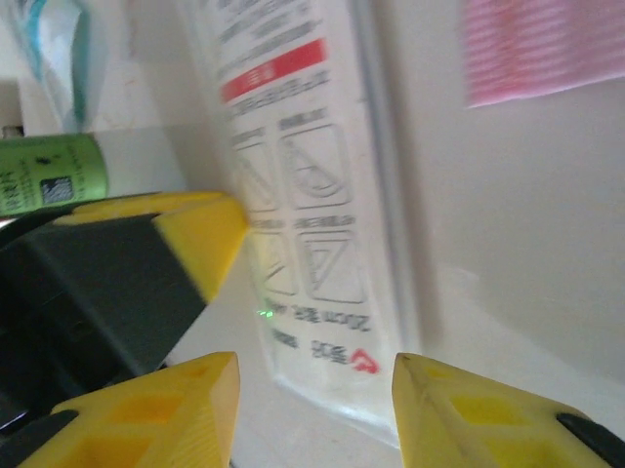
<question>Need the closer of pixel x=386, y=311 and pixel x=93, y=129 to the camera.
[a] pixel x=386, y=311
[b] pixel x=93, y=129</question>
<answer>a</answer>
